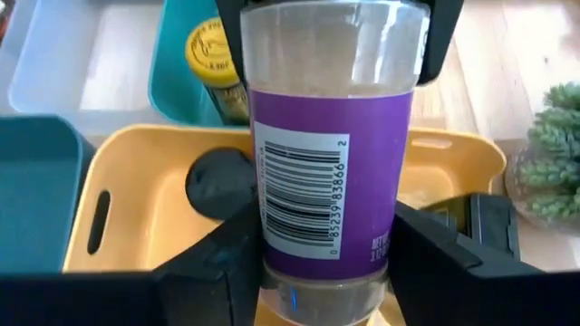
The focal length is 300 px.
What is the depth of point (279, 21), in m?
0.060
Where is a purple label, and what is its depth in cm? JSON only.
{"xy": [329, 140], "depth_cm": 6.5}
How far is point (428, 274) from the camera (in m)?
0.071
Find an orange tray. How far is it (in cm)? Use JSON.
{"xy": [143, 159], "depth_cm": 24.7}
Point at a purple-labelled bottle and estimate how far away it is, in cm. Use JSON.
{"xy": [333, 51], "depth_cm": 5.9}
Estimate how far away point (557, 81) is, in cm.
32.0
